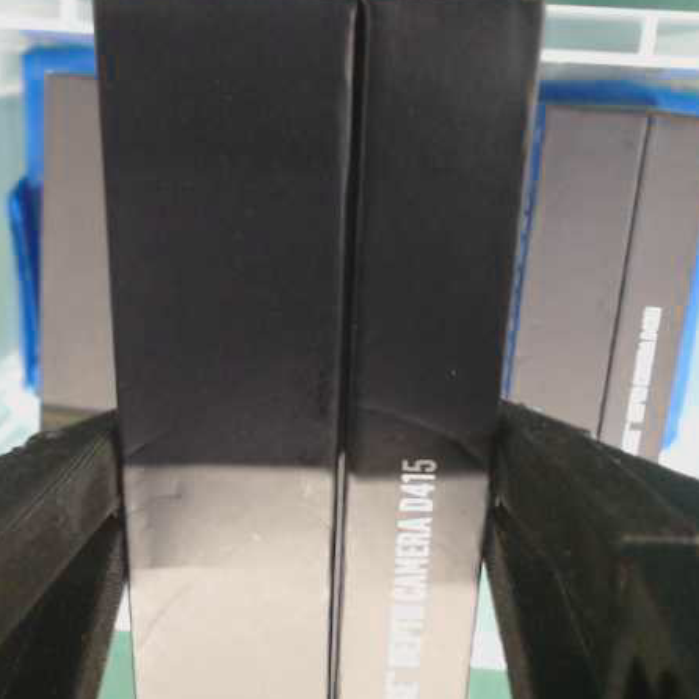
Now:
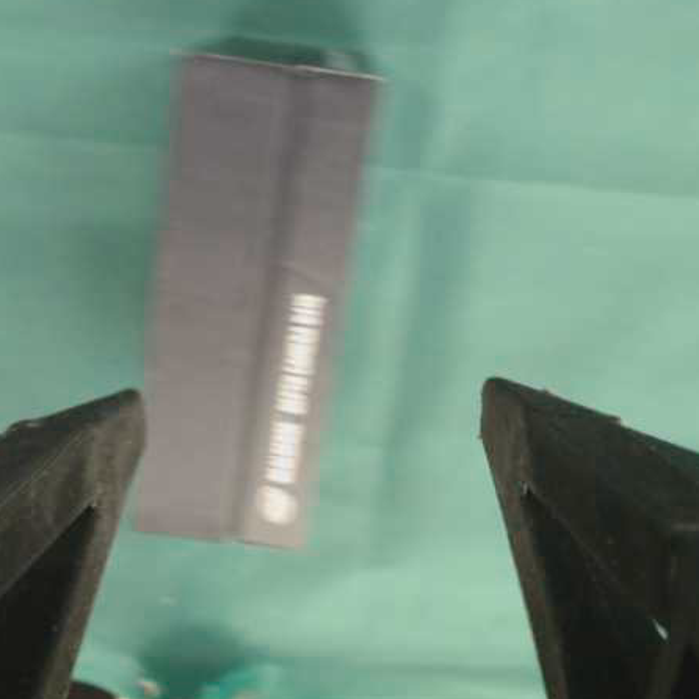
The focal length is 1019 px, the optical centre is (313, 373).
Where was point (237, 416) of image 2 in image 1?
out of view
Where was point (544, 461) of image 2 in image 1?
on the gripper
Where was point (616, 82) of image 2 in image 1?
hidden
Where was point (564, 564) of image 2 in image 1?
on the gripper
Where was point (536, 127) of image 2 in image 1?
hidden
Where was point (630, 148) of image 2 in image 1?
hidden
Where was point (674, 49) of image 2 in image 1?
hidden
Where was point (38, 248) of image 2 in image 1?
hidden
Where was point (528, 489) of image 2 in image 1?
on the gripper
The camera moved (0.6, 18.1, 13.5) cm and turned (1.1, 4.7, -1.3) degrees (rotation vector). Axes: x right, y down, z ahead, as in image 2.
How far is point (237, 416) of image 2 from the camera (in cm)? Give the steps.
Match in image 1: out of view, so can't triangulate
Depth by eye ≈ 29.8 cm
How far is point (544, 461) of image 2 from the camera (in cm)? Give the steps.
Match in image 1: it moves with the camera, so can't triangulate
Depth by eye ≈ 13.3 cm
